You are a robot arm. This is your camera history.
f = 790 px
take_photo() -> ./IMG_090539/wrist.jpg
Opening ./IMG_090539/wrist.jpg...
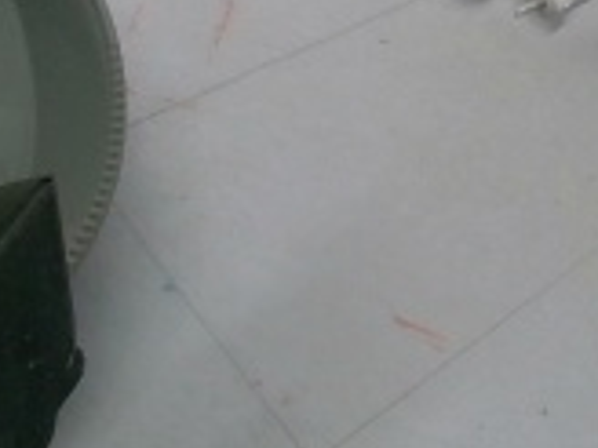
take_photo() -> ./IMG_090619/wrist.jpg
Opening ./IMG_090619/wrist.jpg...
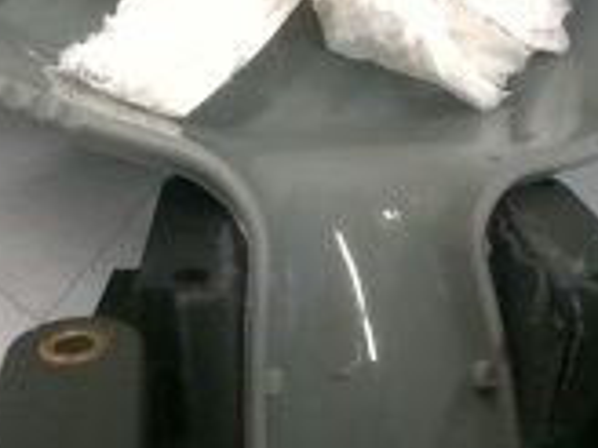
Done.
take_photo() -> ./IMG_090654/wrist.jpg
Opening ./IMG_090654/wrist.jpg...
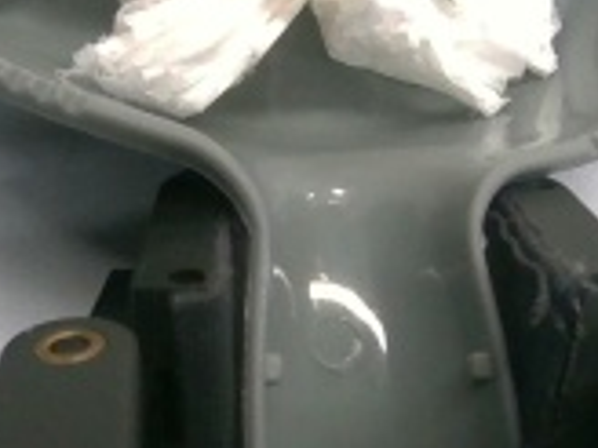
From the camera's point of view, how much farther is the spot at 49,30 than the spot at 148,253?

25 millimetres

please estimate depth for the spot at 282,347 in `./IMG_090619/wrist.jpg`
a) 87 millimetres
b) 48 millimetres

a

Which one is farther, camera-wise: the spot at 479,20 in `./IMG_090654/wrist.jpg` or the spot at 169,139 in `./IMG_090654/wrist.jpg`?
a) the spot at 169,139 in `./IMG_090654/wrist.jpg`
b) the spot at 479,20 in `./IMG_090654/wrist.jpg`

b

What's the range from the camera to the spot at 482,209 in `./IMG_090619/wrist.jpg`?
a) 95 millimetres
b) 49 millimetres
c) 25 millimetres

a

